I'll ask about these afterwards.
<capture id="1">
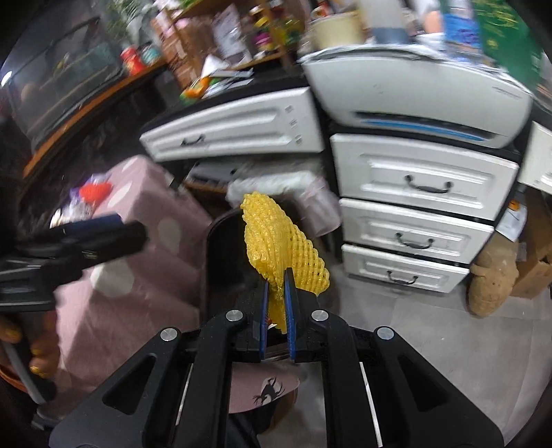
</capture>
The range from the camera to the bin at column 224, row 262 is 44.7 cm.
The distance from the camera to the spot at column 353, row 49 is 22.4 cm.
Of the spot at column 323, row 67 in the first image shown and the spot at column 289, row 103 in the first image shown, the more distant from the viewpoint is the spot at column 289, row 103 in the first image shown.
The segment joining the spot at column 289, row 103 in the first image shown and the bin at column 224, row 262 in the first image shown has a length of 35.9 cm.
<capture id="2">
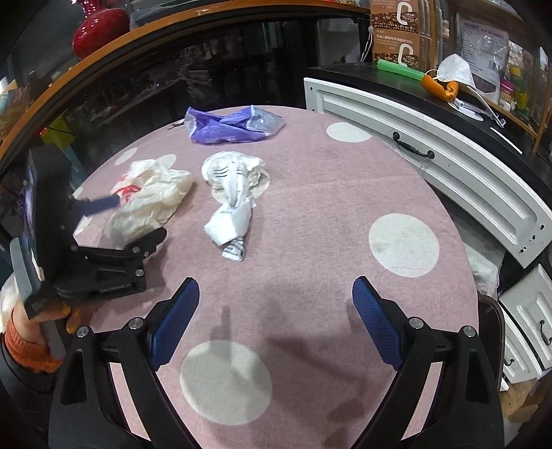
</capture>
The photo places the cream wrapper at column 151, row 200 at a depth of 20.3 cm.
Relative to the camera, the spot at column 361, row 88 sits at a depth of 41.8 cm.
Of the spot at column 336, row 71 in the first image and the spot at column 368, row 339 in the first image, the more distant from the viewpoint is the spot at column 336, row 71 in the first image.
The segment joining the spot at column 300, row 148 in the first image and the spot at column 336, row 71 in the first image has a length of 20.8 cm.
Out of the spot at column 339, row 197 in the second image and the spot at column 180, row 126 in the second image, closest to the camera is the spot at column 339, row 197 in the second image.
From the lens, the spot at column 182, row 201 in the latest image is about 24.2 cm away.
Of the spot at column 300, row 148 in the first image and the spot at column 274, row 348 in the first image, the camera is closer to the spot at column 274, row 348 in the first image.
